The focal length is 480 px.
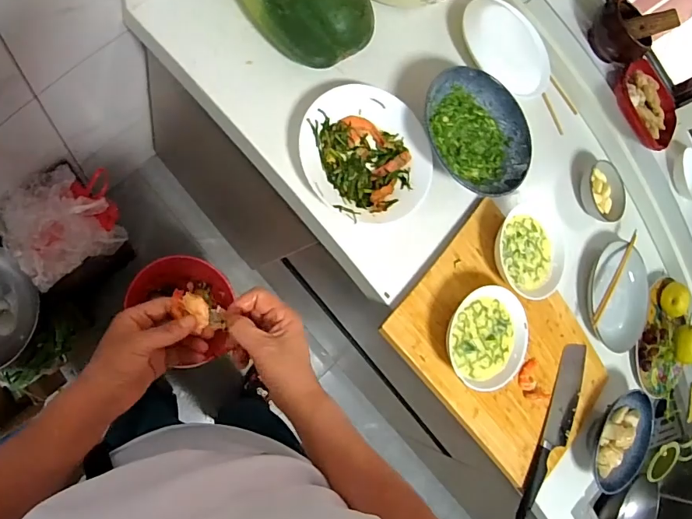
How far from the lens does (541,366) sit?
0.750 metres

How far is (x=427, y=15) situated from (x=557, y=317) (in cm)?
56.2

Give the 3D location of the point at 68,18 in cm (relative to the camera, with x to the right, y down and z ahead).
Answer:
(-36.5, -33.4, 51.3)

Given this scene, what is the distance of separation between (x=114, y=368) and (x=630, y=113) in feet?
3.023

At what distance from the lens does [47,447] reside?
33.7 centimetres

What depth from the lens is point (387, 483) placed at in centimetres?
41.8

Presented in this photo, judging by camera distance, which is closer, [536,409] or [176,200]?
[536,409]

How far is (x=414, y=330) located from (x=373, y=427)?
3.572 feet

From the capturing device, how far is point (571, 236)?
0.842m

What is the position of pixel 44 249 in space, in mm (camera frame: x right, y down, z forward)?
(-555, -12, 763)

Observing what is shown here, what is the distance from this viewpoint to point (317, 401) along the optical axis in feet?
1.429

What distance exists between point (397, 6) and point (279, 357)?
2.030ft

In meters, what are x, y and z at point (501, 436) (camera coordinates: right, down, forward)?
(0.266, 0.285, 0.718)

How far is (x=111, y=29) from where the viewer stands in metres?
0.611

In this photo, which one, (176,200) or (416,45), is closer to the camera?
(416,45)

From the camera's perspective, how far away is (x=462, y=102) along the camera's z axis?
0.707 m

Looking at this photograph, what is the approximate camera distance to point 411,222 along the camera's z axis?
684 millimetres

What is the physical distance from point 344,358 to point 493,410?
0.835 meters

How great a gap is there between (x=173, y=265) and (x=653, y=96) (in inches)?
46.84

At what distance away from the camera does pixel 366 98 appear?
0.678m
